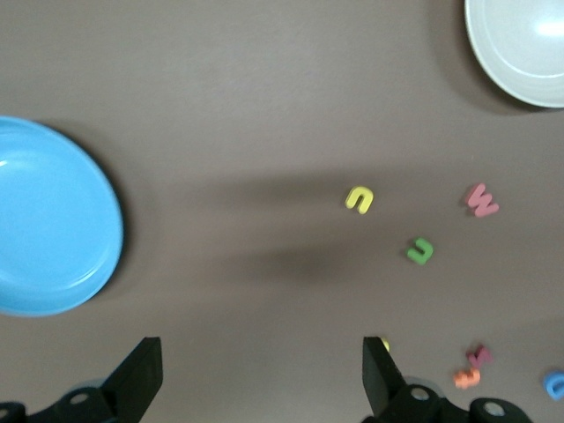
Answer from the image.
[request] Under 6 inches from my fingertips to the blue plate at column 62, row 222?
1: Yes 2: No
[reply] 2
